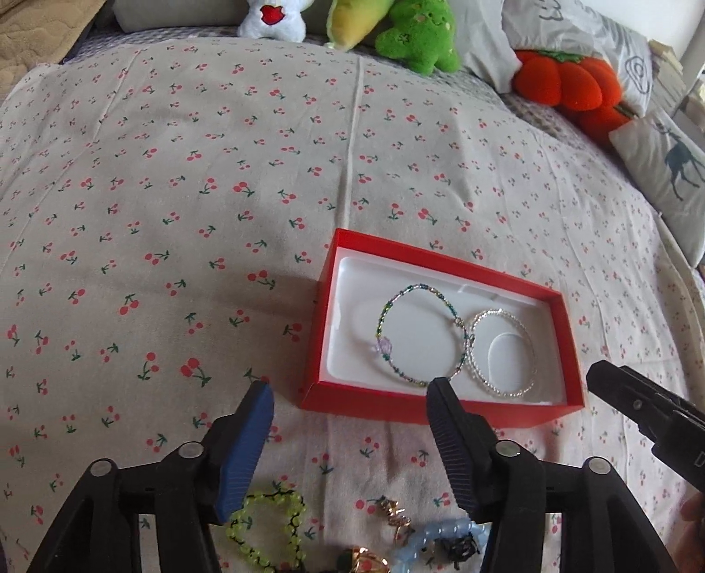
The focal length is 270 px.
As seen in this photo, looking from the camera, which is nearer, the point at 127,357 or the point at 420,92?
the point at 127,357

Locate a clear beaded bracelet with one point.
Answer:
[502, 312]

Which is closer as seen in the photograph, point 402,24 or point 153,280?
point 153,280

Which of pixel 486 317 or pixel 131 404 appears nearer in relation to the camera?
pixel 131 404

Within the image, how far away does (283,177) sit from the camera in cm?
26.1

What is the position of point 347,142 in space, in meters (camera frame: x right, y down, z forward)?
(-0.005, -0.160, 0.310)

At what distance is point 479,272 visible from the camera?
7.97 inches

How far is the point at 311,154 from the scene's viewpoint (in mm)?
289

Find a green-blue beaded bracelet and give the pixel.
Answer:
(422, 287)

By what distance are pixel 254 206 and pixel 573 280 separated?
0.337 meters

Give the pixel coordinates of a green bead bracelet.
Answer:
(264, 529)

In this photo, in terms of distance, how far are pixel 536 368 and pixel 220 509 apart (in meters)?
0.212

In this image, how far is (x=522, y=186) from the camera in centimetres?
35.9

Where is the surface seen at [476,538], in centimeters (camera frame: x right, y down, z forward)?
(8.1, 15.9, 15.7)

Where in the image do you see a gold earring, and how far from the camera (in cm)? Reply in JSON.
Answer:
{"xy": [394, 518], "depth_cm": 15.9}

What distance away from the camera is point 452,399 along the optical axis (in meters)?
0.097

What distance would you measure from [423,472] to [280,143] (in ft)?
0.996

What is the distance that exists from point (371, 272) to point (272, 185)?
0.413 ft

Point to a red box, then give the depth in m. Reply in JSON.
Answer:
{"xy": [440, 260], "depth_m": 0.197}

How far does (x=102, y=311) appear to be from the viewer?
165 mm

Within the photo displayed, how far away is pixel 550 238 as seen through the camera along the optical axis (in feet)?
1.102

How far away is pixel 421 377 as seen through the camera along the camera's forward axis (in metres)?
0.172
